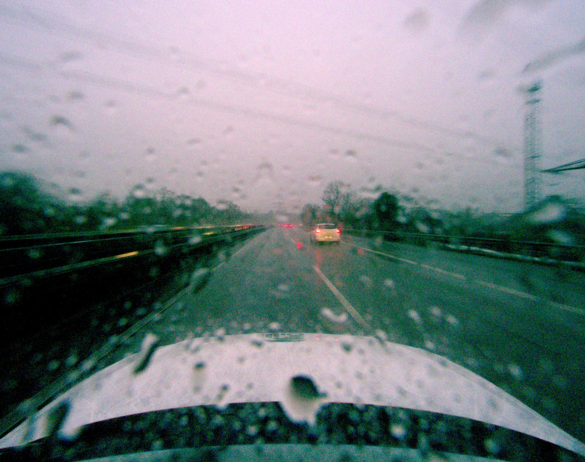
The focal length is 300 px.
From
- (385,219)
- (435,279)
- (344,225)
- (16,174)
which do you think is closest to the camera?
(435,279)

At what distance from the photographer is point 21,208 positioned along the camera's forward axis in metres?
23.2

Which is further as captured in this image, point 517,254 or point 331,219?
point 331,219

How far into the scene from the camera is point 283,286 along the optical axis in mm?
7218

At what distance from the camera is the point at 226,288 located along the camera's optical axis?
7.05 meters

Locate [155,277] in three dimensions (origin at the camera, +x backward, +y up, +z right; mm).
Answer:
(-7791, -1206, -3639)

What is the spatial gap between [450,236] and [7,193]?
31.4 metres

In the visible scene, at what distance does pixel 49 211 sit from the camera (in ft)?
85.9

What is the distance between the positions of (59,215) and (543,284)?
34.8 metres

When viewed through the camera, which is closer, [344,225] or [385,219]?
[344,225]

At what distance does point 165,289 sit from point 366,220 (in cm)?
4483

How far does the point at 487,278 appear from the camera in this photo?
8017 mm

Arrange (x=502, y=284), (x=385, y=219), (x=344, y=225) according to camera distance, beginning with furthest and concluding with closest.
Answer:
(x=385, y=219), (x=344, y=225), (x=502, y=284)

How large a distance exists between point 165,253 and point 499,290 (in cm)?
878

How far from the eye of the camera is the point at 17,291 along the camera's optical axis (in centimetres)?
359

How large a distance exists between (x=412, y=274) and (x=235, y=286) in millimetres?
4993

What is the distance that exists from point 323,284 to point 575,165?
44.1m

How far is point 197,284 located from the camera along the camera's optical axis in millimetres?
7508

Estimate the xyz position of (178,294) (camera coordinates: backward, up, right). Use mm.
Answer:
(-6422, -1349, -2497)

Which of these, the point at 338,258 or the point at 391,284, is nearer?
the point at 391,284

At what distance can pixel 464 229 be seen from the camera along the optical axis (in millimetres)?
36232

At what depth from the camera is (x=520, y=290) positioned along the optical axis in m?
6.76

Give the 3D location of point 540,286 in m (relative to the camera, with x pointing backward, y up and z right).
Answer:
(-7.31, -1.24, 5.69)
